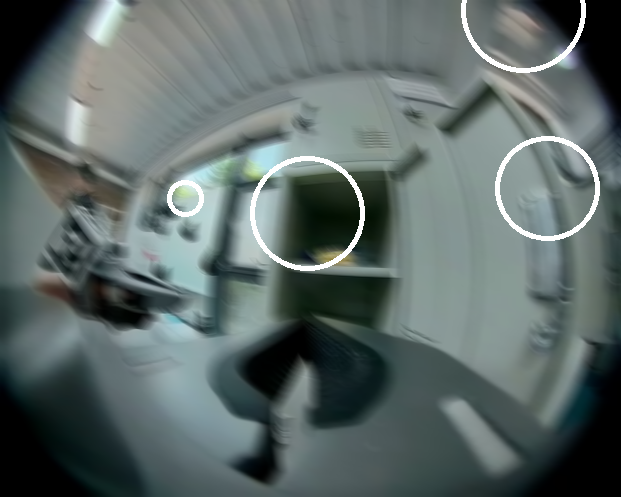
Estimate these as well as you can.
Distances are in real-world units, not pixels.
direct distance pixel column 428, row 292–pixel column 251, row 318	51.3 inches
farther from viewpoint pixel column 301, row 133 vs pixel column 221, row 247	pixel column 221, row 247
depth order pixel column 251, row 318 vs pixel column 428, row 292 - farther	pixel column 251, row 318
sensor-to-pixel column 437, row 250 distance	6.8 inches
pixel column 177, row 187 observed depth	72.0 inches
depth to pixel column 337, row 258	13.4 inches
